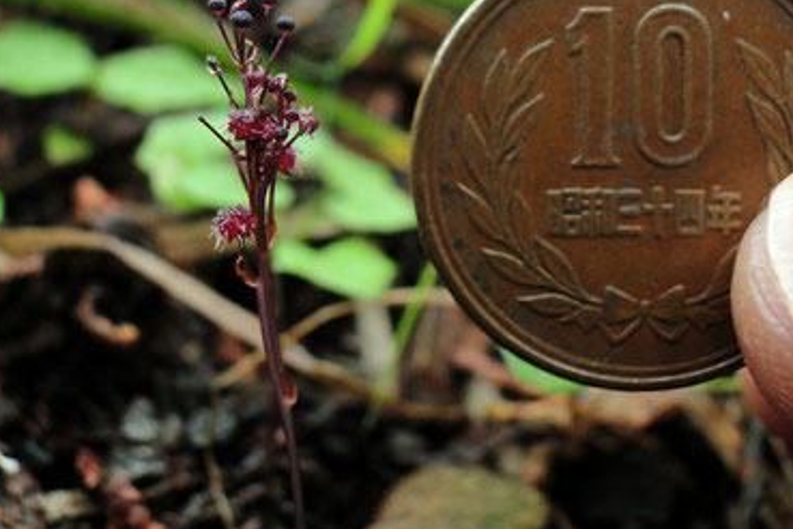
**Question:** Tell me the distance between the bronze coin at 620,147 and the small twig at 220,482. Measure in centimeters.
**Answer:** I get 3.2 cm.

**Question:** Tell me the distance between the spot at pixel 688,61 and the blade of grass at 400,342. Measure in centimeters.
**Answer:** I get 2.5 cm.

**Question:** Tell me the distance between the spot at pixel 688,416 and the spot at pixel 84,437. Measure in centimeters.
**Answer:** I get 4.1 cm.

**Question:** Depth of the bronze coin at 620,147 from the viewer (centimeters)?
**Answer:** The bronze coin at 620,147 sits about 6.1 cm away.

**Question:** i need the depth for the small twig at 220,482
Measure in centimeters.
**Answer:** Depth: 7.1 cm.

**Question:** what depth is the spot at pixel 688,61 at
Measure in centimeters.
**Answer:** I'd say 6.1 cm.

